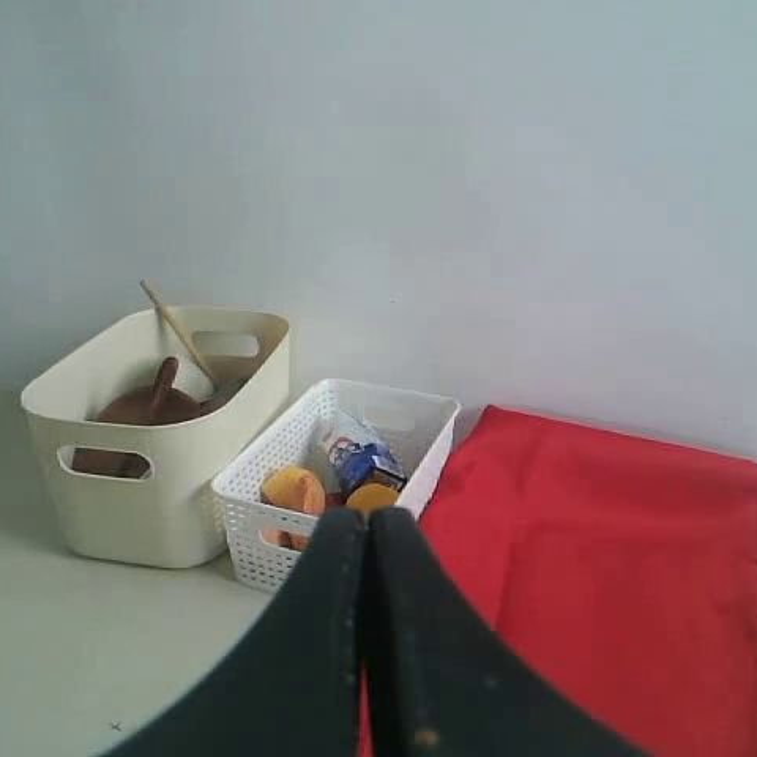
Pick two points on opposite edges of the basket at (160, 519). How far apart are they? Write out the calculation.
Real span ~ 16.9 cm
Edge pixels: (28, 422), (245, 443)
Span in the image = sqrt((245 - 28)**2 + (443 - 422)**2) = 218 px
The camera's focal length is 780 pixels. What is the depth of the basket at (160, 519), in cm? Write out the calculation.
Distance from the camera = focal length * real span / span in the image = 780 * 16.9 / 218 = 60.5 cm
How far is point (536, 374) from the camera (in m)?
0.73
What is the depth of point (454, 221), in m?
0.69
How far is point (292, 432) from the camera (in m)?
0.72
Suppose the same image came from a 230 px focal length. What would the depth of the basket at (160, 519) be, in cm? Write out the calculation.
Distance from the camera = focal length * real span / span in the image = 230 * 16.9 / 218 = 17.8 cm
